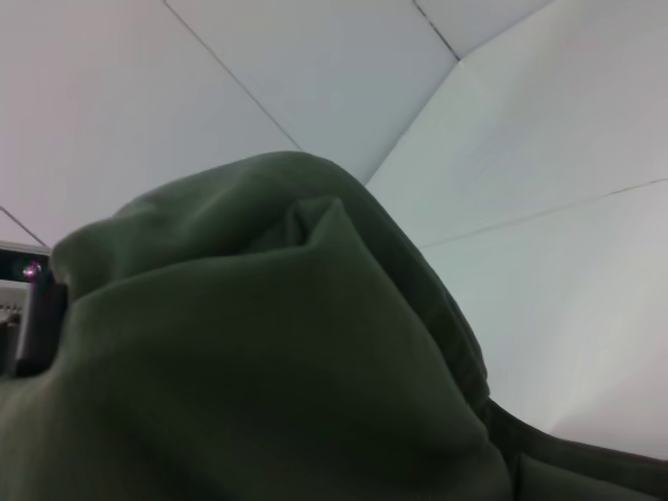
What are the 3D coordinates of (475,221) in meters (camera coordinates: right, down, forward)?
(0.138, -0.033, 0.644)

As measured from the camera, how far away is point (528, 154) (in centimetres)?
66.9

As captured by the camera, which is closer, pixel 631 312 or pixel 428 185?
pixel 631 312

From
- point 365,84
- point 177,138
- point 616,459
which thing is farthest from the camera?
point 365,84

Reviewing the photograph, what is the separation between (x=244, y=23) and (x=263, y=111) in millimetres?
140

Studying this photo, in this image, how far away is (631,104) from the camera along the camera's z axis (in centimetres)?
58.4

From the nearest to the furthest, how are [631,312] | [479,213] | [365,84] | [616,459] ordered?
1. [616,459]
2. [631,312]
3. [479,213]
4. [365,84]

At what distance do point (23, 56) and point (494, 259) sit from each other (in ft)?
2.218

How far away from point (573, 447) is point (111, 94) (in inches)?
30.97

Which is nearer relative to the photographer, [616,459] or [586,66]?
[616,459]

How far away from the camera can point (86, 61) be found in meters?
0.884

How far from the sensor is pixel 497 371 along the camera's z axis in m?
0.439

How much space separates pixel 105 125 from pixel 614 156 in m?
0.668

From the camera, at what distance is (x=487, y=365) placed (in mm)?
452

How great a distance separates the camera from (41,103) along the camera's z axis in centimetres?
85.0

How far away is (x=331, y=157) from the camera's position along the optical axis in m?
1.076

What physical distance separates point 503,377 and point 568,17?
2.235ft

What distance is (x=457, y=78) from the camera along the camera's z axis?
3.698 feet

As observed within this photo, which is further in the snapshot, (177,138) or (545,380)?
(177,138)

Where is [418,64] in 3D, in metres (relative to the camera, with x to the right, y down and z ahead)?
(0.145, -0.353, 1.180)

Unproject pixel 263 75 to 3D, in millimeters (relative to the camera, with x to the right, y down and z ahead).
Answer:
(-123, -288, 1022)

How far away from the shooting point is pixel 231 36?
0.999 metres

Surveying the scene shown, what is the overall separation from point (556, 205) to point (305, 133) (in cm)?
58.3
